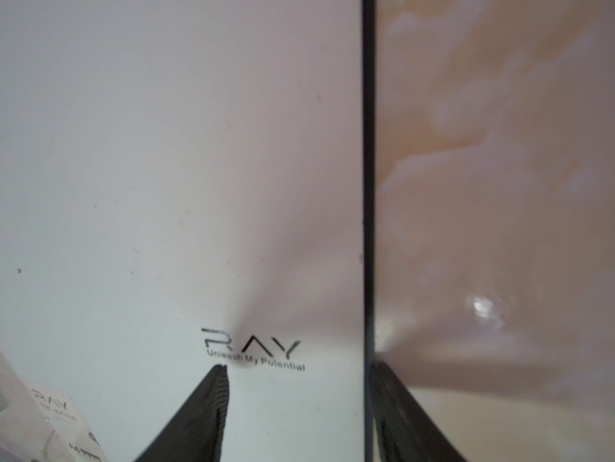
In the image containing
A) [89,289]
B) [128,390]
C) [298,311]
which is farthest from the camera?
[128,390]

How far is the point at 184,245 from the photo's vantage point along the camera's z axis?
0.302ft

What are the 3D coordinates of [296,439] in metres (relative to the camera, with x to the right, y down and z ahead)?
(-0.005, 0.089, 0.118)

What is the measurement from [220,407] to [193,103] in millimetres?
89

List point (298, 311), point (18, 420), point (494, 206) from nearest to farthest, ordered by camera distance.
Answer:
point (494, 206)
point (298, 311)
point (18, 420)

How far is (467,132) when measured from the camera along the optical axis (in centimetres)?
5.8

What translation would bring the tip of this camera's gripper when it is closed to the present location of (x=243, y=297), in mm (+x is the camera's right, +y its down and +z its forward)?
(-19, -28, 0)

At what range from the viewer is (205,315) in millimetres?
103

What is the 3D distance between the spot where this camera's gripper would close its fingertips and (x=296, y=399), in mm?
20

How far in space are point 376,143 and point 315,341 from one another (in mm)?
65

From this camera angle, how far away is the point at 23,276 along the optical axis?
0.133 meters

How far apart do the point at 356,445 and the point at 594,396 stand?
3.06 inches

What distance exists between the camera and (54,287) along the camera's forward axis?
0.128 meters

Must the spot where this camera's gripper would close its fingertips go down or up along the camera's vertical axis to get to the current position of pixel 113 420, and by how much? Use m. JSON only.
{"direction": "down", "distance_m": 0.065}

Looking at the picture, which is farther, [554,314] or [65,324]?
[65,324]

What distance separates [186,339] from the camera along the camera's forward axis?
11.2 cm

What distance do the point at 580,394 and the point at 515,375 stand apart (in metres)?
0.015

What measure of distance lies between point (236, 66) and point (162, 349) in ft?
0.384

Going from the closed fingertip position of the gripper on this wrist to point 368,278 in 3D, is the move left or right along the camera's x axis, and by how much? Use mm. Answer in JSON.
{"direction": "right", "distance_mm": 23}

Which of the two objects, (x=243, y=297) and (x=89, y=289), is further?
(x=89, y=289)

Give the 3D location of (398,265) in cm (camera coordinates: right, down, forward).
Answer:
(2.6, 0.9, 7.5)

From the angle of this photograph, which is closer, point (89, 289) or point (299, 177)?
point (299, 177)

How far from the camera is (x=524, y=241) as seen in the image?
63 mm

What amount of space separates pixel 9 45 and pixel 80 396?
0.186 meters

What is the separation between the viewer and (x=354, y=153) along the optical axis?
6.7 cm

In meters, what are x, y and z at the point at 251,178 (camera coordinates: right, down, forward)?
(-0.017, -0.015, 0.076)

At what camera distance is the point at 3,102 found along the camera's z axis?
93mm
